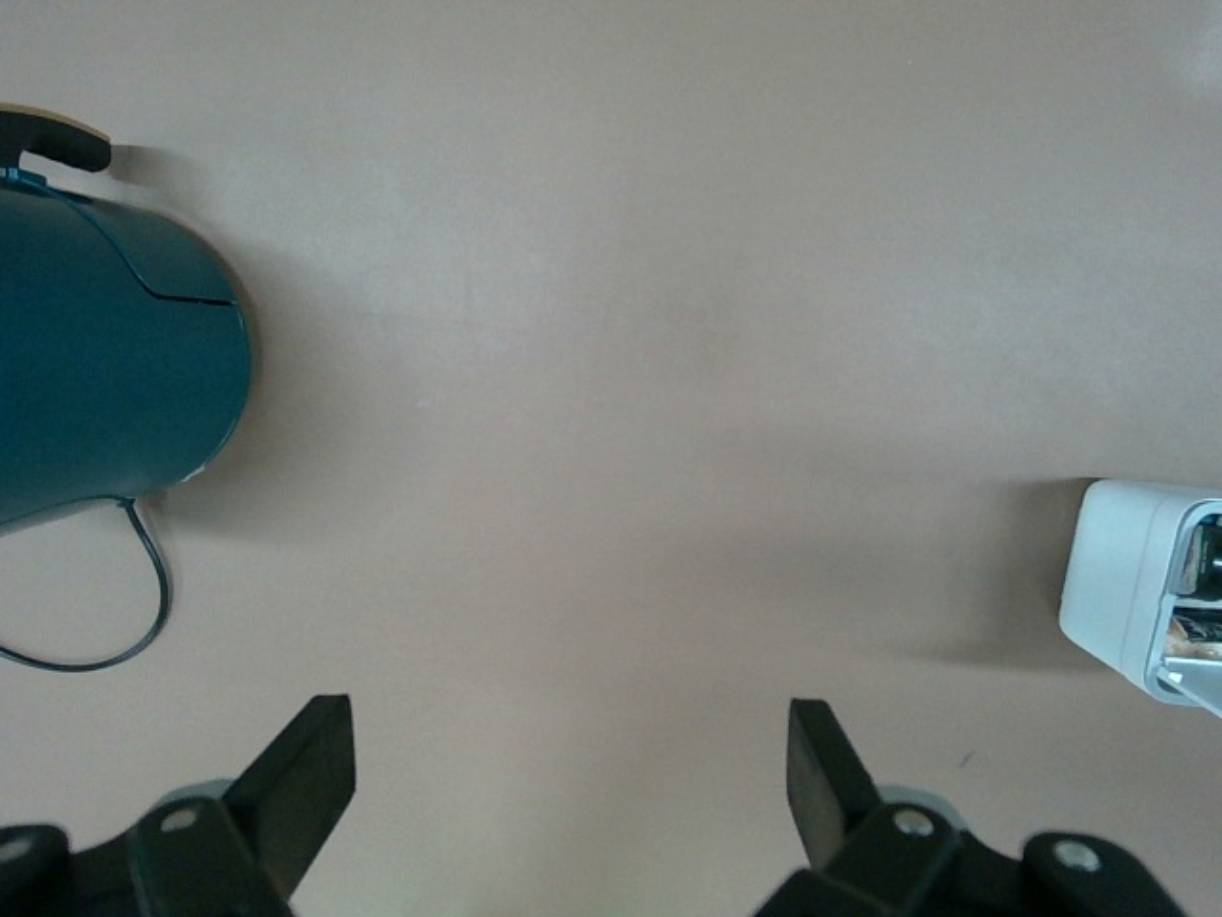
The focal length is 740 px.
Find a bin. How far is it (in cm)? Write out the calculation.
Location: (1117, 595)
Endpoints: (1139, 482), (1139, 688)
Apparent span = 688 - 482 = 206 px
Real span ≈ 15.6 cm
Distance = focal length · real span / apparent span = 740 · 15.6 / 206 = 56.0 cm
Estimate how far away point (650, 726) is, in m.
0.654
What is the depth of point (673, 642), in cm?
64.2
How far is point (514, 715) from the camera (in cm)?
65.2
